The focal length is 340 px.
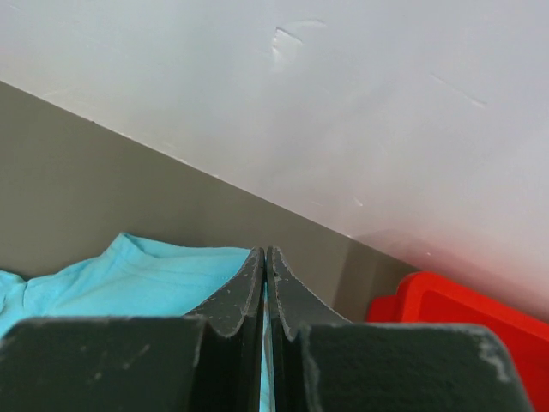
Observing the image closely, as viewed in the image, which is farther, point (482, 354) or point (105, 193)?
point (105, 193)

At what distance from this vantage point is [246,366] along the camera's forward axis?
0.05 metres

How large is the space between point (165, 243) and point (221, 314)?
8.17 inches

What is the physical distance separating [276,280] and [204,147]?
178 millimetres

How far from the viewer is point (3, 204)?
0.805ft

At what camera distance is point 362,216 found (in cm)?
27.8

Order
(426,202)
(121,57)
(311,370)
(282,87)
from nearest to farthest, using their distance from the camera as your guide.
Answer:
(311,370) < (282,87) < (121,57) < (426,202)

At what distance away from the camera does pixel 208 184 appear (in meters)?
0.30

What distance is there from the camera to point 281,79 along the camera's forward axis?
167mm

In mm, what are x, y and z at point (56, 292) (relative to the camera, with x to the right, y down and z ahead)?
(-154, 59, 235)

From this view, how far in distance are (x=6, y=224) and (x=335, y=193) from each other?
0.24 meters

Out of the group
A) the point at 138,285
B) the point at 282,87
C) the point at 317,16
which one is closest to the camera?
the point at 317,16

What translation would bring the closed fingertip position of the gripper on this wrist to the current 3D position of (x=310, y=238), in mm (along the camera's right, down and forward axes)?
(38, 7, 163)

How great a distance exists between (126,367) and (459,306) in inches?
11.03

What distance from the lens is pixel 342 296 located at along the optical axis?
1.002 ft

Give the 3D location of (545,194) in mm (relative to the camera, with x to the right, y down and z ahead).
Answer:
(146, -8, 179)

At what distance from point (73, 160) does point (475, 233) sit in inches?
12.40

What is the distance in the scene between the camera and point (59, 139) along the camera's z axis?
10.60 inches

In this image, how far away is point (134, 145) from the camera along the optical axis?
11.27 inches

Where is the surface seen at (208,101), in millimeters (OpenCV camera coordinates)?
(-40, -65, 204)

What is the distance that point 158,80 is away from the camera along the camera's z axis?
201 millimetres

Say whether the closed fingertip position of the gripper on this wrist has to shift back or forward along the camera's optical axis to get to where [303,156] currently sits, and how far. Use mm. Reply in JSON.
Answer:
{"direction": "forward", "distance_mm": 76}

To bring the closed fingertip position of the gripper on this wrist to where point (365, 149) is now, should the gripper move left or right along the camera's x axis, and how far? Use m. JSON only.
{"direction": "right", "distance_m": 0.057}

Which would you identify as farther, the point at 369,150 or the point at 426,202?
the point at 426,202

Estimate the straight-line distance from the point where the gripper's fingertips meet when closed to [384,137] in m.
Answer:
0.09

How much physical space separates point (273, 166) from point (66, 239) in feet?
0.54

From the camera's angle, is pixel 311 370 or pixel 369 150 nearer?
pixel 311 370
